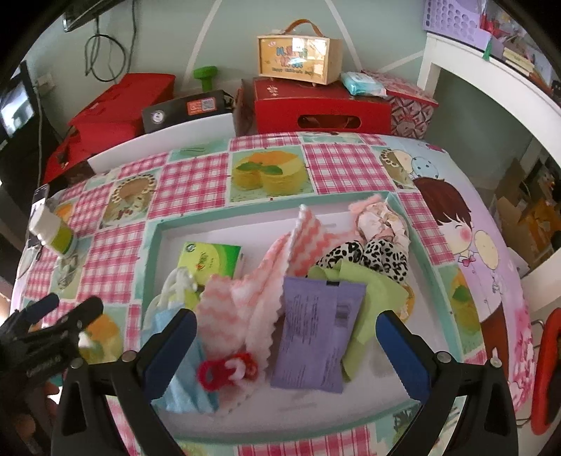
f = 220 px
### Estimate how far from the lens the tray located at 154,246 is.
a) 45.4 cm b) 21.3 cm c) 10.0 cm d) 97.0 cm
b)

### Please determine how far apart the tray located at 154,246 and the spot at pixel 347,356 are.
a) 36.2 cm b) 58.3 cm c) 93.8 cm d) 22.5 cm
d)

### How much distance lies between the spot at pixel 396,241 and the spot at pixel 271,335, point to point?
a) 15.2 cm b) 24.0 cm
a)

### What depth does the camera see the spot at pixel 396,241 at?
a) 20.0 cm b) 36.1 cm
a)

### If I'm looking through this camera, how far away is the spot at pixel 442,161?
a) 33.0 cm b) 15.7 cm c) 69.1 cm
a)

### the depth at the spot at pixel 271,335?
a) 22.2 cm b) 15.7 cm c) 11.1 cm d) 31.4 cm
b)

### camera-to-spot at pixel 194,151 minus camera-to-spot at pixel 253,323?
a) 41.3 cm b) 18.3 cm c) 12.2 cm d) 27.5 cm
b)

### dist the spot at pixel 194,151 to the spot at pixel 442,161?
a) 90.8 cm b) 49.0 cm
b)

